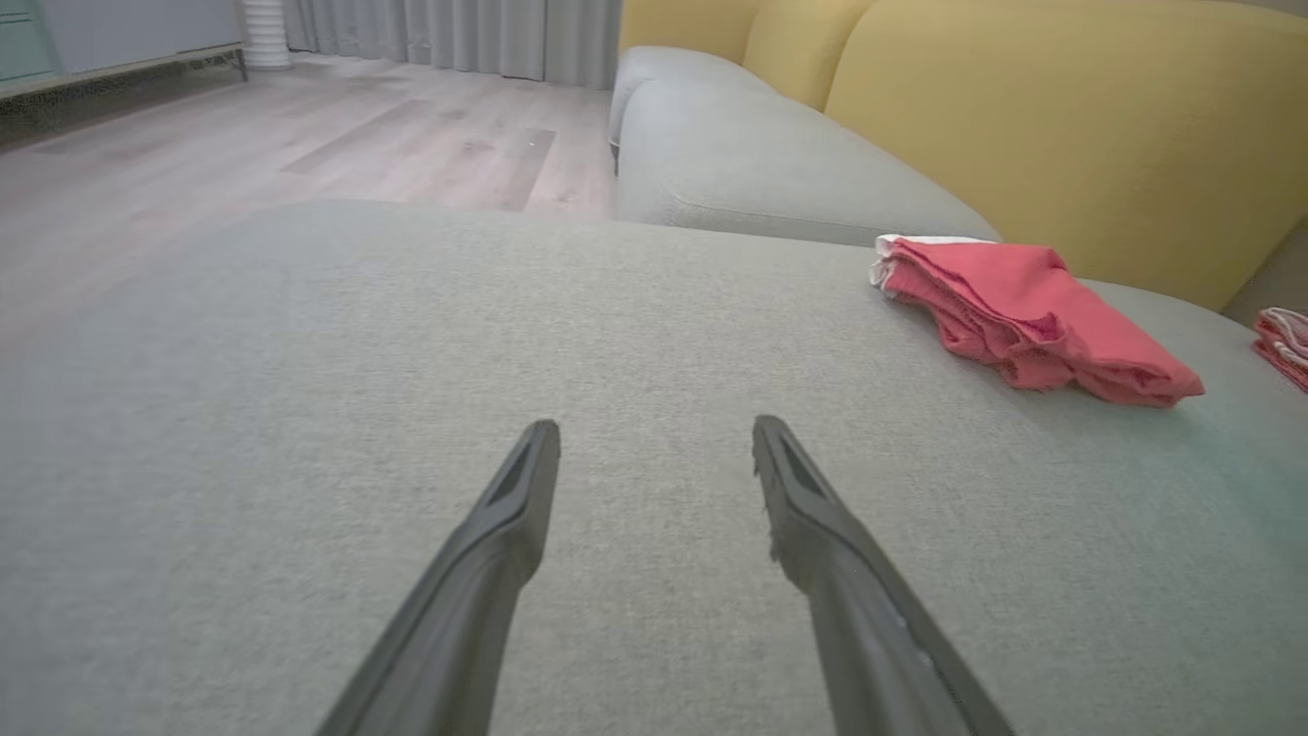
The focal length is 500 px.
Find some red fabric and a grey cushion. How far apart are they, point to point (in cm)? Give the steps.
Red fabric: at (1024, 320), depth ≈ 28.1 cm
Grey cushion: at (742, 165), depth ≈ 73.7 cm
Difference in the image plane ≈ 30.4 cm
Depth difference = 73.7 - 28.1 = 45.6 cm
Total distance = √(difference in the image plane² + depth difference²) = √(30.4² + 45.6²) = 54.8 cm
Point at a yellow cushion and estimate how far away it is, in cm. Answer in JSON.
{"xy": [1101, 116], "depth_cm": 65.3}
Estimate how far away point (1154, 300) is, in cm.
50.0
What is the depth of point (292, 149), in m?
1.592
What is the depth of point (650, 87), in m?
1.363
